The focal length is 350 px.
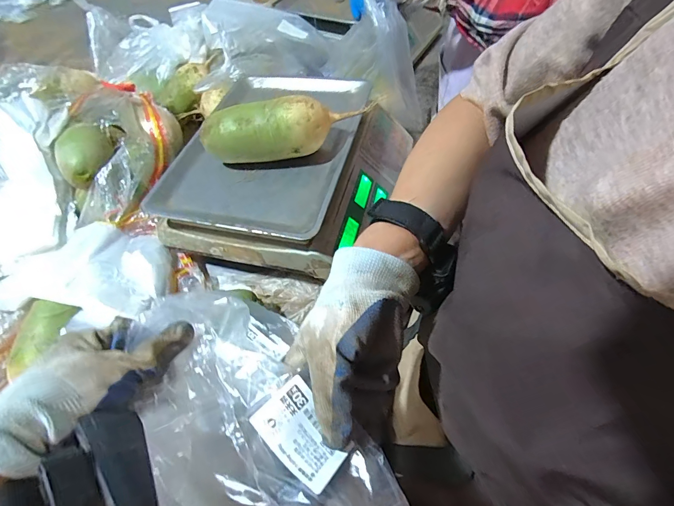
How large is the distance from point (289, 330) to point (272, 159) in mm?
239

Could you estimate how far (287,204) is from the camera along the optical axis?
45.7 centimetres

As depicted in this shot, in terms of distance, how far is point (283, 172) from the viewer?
19.46 inches

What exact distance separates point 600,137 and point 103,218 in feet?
2.00

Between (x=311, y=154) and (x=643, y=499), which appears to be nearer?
(x=643, y=499)

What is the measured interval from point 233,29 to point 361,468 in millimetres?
791

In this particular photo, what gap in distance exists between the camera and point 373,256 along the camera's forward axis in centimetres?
25.7

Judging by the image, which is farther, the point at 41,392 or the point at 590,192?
the point at 41,392

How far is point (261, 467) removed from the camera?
0.669 ft

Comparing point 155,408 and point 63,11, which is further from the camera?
point 63,11

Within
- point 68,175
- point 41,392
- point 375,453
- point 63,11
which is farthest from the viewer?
point 63,11

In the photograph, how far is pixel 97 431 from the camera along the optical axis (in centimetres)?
18.0

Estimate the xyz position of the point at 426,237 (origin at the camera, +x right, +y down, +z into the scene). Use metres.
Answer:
(0.072, -0.012, 0.280)

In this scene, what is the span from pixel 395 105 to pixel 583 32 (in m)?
0.48

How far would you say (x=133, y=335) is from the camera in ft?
0.81

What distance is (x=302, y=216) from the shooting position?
17.26 inches

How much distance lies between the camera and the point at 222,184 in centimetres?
49.0

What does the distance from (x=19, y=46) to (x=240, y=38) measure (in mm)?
880

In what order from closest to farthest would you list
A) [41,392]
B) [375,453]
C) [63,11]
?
[41,392]
[375,453]
[63,11]

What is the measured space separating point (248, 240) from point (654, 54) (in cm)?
39.8

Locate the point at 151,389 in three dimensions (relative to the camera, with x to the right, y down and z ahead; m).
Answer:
(-0.126, 0.093, 0.239)

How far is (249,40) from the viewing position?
741 mm

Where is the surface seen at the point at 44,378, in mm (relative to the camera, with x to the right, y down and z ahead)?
(-164, 70, 196)
